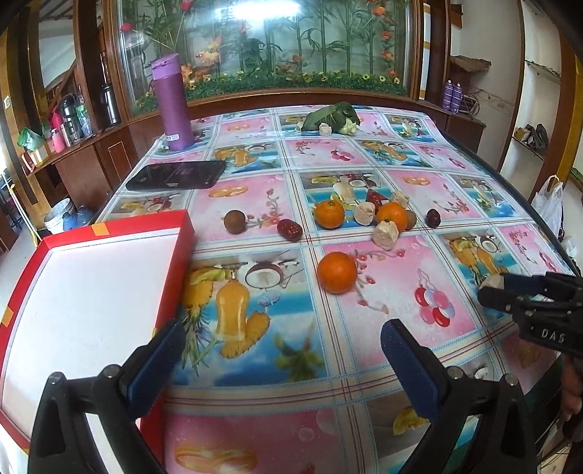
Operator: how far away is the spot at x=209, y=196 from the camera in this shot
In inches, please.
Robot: 12.0 in
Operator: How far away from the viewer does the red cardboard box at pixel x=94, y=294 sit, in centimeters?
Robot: 16.7 cm
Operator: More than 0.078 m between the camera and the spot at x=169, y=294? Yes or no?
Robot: Yes
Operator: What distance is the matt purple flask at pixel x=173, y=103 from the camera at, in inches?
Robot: 15.3 in
